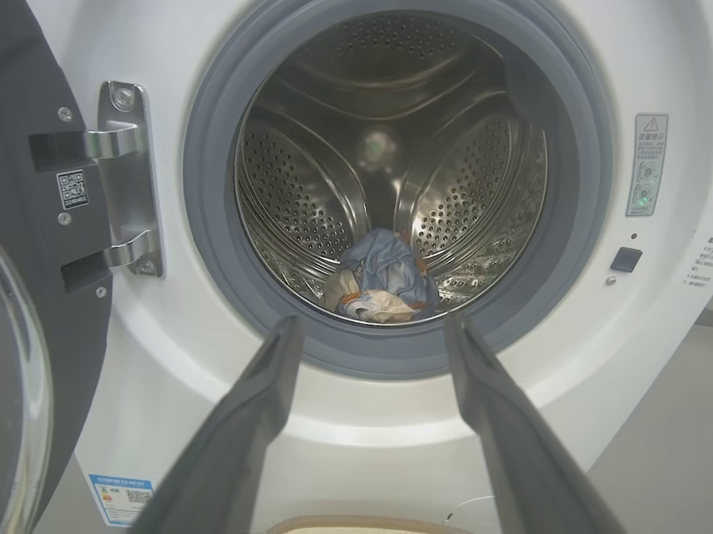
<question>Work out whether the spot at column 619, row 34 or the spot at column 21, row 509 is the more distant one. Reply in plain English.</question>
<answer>The spot at column 619, row 34, I'd say.</answer>
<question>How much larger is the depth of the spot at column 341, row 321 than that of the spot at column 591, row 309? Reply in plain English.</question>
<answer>Looks like 0.087 metres.</answer>
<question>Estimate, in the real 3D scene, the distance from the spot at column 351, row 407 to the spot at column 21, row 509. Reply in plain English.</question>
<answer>Around 0.275 metres.</answer>
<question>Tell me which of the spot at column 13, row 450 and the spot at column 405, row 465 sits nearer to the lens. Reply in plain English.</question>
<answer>The spot at column 13, row 450 is nearer.</answer>
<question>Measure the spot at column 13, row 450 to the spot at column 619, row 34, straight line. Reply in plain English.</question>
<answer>Roughly 0.390 metres.</answer>
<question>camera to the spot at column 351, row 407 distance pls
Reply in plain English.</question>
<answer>0.373 metres from the camera.</answer>
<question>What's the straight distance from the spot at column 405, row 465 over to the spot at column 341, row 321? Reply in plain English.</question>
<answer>About 0.178 metres, straight-line.</answer>
